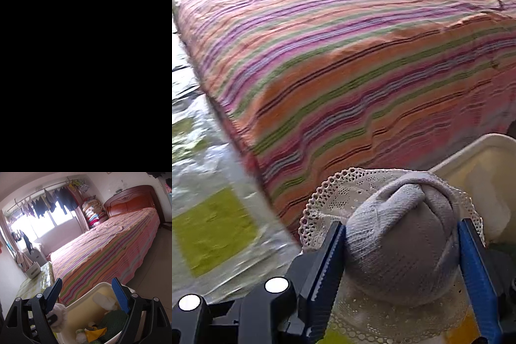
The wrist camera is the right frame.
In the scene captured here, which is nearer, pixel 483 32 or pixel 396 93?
pixel 396 93

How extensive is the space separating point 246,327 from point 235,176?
0.605 ft

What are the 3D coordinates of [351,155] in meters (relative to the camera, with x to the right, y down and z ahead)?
(0.010, -0.023, 0.430)

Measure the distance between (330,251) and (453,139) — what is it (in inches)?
22.82

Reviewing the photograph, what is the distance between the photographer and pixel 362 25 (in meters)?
0.438

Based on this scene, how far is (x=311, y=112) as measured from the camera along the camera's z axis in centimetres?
35.0

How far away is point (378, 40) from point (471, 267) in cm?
38.2

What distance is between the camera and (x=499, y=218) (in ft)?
0.848

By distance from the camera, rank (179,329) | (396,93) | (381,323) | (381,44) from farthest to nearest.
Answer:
(396,93)
(381,44)
(381,323)
(179,329)

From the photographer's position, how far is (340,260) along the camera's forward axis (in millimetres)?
107

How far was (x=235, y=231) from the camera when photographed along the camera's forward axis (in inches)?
7.80

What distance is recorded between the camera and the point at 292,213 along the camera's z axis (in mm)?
388

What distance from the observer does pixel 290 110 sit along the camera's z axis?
0.336 m

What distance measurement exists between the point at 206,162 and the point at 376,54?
0.268m

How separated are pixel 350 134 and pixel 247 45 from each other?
20.4cm

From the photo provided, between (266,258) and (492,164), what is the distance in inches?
8.57

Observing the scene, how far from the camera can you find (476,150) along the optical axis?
250 millimetres

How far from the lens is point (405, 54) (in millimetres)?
415

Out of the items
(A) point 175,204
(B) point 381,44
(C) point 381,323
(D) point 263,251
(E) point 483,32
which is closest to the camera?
(C) point 381,323

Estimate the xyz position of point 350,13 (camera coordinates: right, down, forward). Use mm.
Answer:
(3, -269, 468)

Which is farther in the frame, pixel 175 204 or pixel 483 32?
pixel 483 32

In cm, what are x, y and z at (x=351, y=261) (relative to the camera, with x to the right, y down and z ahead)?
(0.2, 3.4, 11.1)

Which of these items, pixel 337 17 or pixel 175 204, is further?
pixel 337 17
